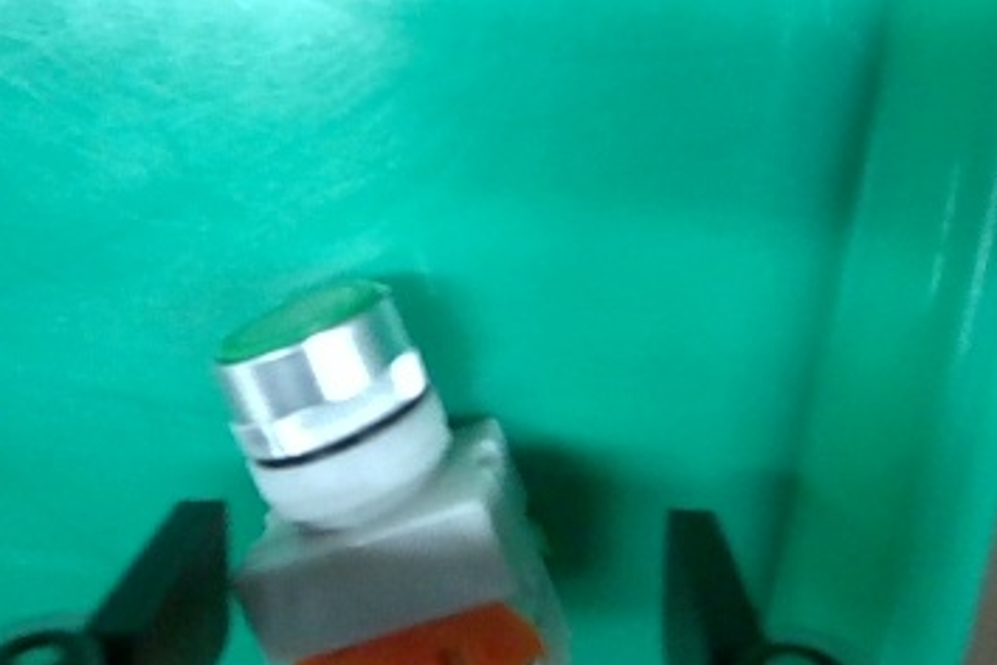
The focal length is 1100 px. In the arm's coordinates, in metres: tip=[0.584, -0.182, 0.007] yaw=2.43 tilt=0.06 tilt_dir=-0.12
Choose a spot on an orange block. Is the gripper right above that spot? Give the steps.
Orange block: at (370, 556)
Going straight down, the gripper lands at: (444, 599)
Gap right in the image ≈ -0.007 m
Gap up in the image ≈ 0.017 m
Image right, in the arm's axes = (cos(yaw), sin(yaw)) = (cos(2.43), sin(2.43)) = (-0.757, 0.653)
Image up, in the arm's axes = (-sin(yaw), cos(yaw)) = (-0.653, -0.757)
Move = gap right * image right + gap up * image up = -0.007 * (-0.757, 0.653) + 0.017 * (-0.653, -0.757) = (-0.006, -0.017) m
Goal = tip + move = (0.584, -0.182) + (-0.006, -0.017) = (0.578, -0.199) m
Distance to move = sqrt((-0.006)^2 + (-0.017)^2) = 0.018 m
Lined up (within 0.02 m)? 0.018 < 0.02, so yes
